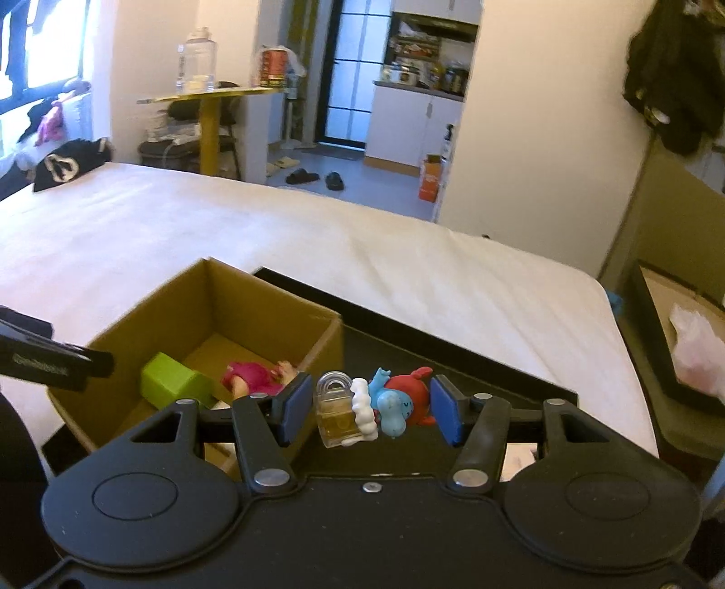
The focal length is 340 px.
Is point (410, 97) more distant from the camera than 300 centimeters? No.
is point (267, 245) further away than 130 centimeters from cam No.
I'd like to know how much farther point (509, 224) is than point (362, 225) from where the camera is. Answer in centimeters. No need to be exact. 86
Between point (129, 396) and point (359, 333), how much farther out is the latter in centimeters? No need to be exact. 15
